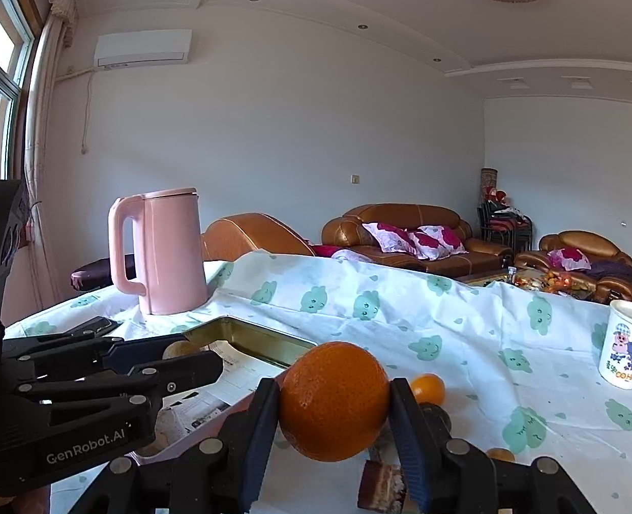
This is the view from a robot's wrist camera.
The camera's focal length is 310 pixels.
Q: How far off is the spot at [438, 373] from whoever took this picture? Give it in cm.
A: 31.5
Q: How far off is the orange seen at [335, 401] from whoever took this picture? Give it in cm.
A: 9.4
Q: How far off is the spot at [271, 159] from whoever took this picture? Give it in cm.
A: 266.3
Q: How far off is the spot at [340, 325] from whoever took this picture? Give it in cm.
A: 44.9
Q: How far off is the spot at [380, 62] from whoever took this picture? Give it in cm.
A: 304.4
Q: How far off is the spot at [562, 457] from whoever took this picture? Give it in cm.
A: 15.7
